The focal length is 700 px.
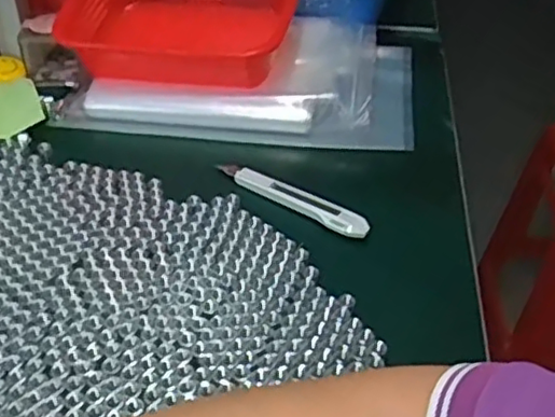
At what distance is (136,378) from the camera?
42.8cm

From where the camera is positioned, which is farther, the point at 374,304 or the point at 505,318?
the point at 505,318

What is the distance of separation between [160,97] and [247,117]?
0.09m

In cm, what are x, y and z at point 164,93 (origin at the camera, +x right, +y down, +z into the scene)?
(-10.4, -10.6, 64.1)

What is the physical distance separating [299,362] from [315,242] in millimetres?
116

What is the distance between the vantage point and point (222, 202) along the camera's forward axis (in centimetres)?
55.2

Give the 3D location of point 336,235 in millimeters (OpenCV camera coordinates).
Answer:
(45, 21, 532)

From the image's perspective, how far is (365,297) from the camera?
0.47 m

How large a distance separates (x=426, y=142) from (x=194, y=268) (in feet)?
0.81

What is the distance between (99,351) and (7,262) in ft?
0.38

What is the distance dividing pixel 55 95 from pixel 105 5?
0.11 meters

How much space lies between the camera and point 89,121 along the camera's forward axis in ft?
2.12

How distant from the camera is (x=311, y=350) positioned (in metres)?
0.45

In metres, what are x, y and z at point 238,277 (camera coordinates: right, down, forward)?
(-0.027, 0.049, 0.493)

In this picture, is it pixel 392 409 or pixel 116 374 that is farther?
pixel 116 374

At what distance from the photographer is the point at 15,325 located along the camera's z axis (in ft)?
1.50

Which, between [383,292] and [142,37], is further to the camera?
[142,37]

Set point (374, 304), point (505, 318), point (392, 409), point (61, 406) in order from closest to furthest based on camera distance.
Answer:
1. point (392, 409)
2. point (61, 406)
3. point (374, 304)
4. point (505, 318)

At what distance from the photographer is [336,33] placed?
2.319ft

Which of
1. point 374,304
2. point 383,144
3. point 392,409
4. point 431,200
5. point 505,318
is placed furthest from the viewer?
point 505,318

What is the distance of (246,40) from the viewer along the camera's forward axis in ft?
2.39

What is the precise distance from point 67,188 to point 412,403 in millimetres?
366

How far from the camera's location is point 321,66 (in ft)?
2.15
